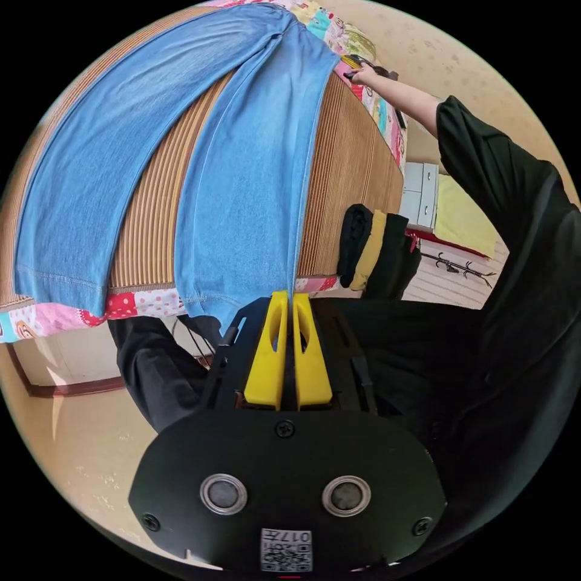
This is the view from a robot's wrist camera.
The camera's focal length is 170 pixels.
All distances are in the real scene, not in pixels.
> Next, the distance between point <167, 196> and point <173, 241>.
0.062 m.
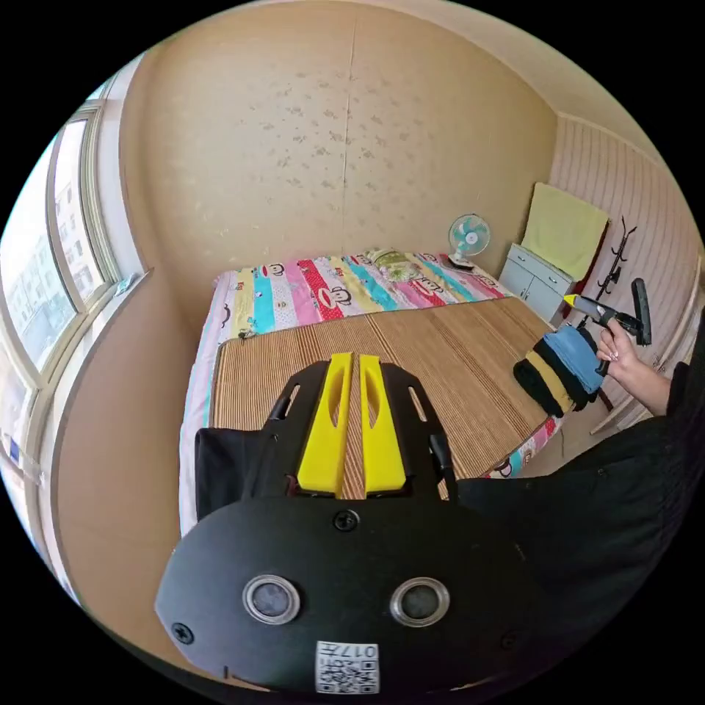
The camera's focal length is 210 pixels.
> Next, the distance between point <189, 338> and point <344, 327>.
1.409 m.
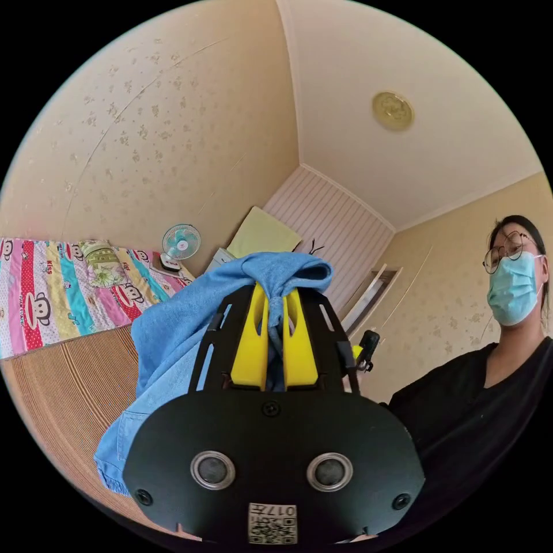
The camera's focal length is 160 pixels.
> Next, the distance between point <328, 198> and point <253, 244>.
1.893 m.
